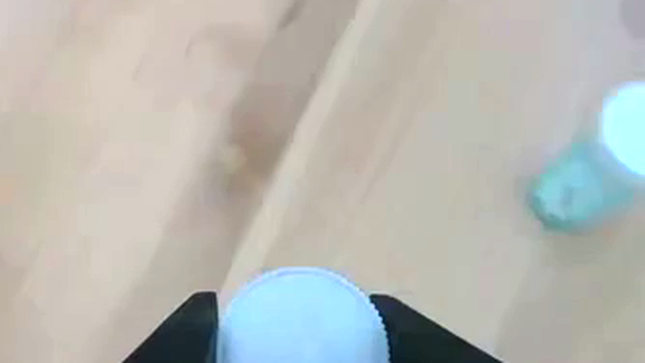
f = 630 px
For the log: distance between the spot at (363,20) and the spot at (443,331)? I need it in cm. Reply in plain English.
Roughly 18.7 cm in a straight line.
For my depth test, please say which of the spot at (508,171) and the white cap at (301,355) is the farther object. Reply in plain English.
The spot at (508,171) is further.
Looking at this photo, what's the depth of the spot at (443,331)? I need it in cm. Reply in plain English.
About 9.0 cm.
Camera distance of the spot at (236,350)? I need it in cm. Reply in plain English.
The spot at (236,350) sits about 9.2 cm away.
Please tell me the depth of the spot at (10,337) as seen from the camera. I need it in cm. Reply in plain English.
It's 25.2 cm away.
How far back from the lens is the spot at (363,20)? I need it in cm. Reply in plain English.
That's 25.6 cm.
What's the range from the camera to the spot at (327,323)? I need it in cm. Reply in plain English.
Estimated at 9.5 cm.
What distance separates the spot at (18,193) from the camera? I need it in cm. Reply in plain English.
The camera is 27.3 cm from the spot at (18,193).
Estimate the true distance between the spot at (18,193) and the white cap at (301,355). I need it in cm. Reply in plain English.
Close to 22.8 cm.
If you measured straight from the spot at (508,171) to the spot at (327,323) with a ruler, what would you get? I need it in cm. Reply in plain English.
About 15.8 cm.
